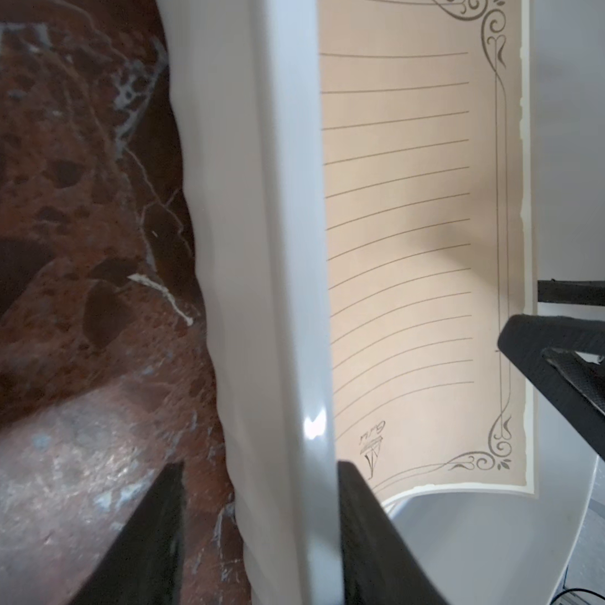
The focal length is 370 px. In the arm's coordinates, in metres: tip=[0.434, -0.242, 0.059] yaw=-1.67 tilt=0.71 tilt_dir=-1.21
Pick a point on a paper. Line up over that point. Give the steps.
Paper: at (425, 22)
Going straight down, the gripper lands at: (181, 407)
Offset right in the image ~ 0.112 m
Offset up in the image ~ 0.137 m
Image right, in the arm's axes = (cos(yaw), sin(yaw)) = (cos(-1.67), sin(-1.67)) = (-0.099, -0.995)
Image up, in the arm's axes = (-sin(yaw), cos(yaw)) = (0.995, -0.099)
Move = offset right * image right + offset up * image up = 0.112 * (-0.099, -0.995) + 0.137 * (0.995, -0.099) = (0.125, -0.125) m
Goal = tip + move = (0.434, -0.242) + (0.125, -0.125) = (0.559, -0.367) m
Length of the move = sqrt(0.125**2 + (-0.125)**2) = 0.177 m
Lined up already (within 0.02 m)? 0.177 >= 0.02, so no
